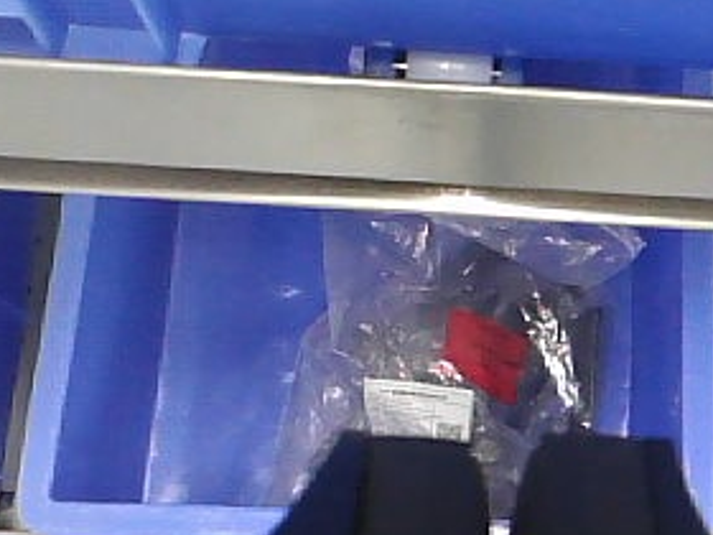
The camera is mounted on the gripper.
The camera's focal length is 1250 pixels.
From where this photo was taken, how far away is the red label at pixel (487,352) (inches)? Approx. 30.8 in
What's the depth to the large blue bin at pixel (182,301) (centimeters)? Approx. 84.5 cm
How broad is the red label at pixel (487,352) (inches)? Approx. 2.2 in
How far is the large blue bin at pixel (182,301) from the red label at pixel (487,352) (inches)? Approx. 8.5 in
